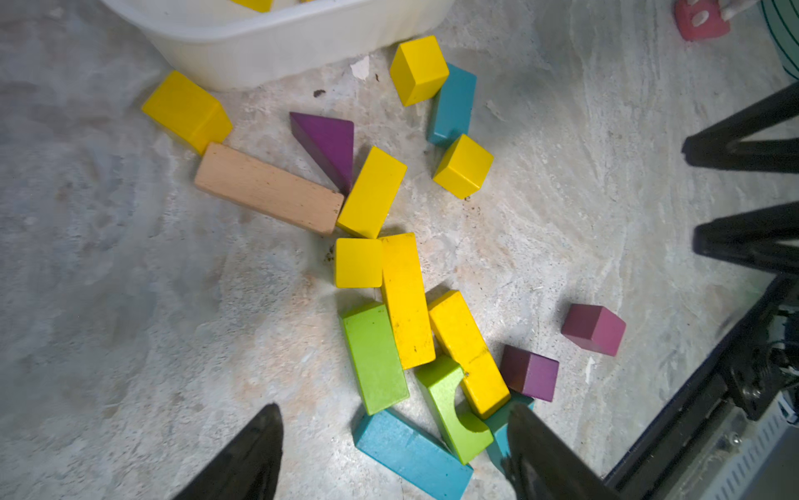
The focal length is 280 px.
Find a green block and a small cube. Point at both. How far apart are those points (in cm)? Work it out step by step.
Green block: pixel (373, 359), depth ≈ 18.0 cm
Small cube: pixel (357, 262), depth ≈ 18.1 cm
Gap across the image ≈ 5.9 cm
Depth gap = 18.1 - 18.0 = 0.1 cm
Total distance = sqrt(gap across the image^2 + depth gap^2) = sqrt(5.9^2 + 0.1^2) = 5.9 cm
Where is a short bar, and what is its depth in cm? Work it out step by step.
Position in the image: (371, 193)
Edge pixels: (353, 185), (392, 204)
Size in pixels = sqrt((392 - 353)^2 + (204 - 185)^2) = 43 px
Physical size ≈ 3.0 cm
Distance from the camera = focal length * physical size / size in pixels = 280 * 3.0 / 43 = 19.5 cm
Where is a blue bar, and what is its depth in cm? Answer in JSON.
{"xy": [451, 106], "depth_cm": 22.4}
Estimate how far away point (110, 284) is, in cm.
17.0
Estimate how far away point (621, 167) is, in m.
0.29
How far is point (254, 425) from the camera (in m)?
0.08
